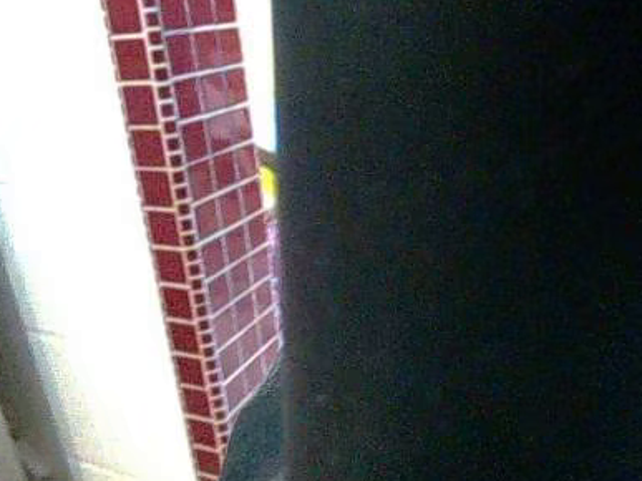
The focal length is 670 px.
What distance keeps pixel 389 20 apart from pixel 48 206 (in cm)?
94.5

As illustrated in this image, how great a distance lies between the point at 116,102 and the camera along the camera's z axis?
0.79m

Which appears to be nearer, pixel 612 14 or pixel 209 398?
pixel 612 14

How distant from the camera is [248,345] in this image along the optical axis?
0.93 metres

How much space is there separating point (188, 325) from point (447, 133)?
827 mm

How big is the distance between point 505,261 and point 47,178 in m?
0.93

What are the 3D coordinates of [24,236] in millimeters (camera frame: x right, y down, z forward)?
(-421, -6, 981)

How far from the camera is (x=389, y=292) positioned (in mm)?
66

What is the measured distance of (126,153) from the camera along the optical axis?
808 millimetres

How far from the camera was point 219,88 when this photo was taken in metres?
0.83

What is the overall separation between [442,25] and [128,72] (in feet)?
2.48

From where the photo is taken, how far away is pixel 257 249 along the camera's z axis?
93.2 cm

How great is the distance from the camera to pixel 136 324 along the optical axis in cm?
91.5

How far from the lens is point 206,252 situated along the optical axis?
83.3cm

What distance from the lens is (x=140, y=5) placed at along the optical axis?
28.20 inches

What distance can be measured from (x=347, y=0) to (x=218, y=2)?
2.652 feet

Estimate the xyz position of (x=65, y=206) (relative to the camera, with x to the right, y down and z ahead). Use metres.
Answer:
(-0.336, -0.045, 0.907)

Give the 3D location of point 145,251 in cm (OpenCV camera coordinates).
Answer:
(-21.9, 1.3, 85.5)

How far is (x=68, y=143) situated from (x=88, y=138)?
41mm

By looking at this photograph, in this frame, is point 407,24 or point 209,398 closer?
point 407,24
